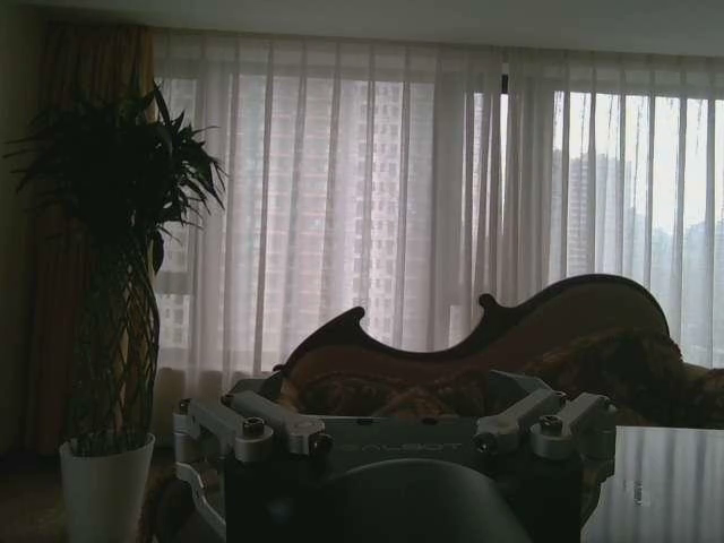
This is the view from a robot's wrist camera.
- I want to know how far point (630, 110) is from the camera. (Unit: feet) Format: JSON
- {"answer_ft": 8}
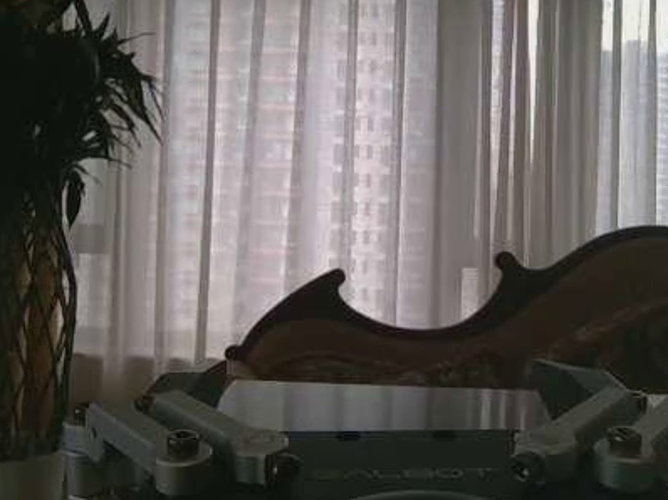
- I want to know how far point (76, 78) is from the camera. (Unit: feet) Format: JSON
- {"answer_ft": 6}
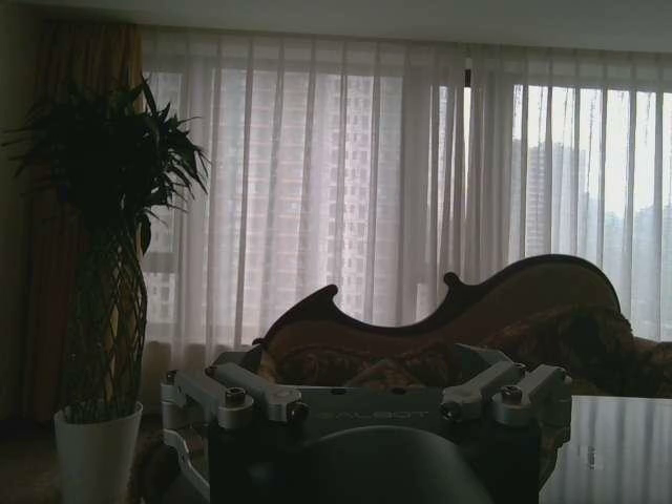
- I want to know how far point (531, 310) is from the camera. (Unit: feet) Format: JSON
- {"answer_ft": 6}
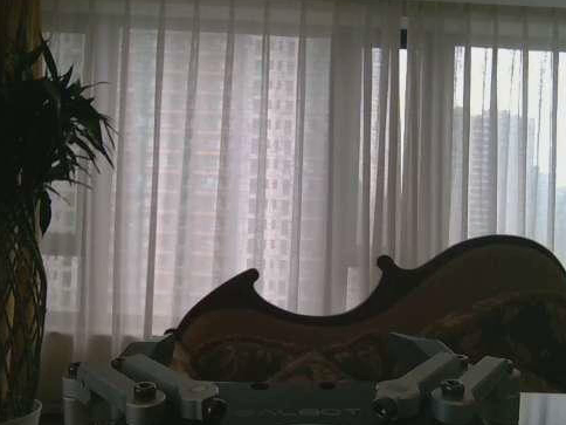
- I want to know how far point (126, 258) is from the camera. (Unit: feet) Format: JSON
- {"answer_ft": 8}
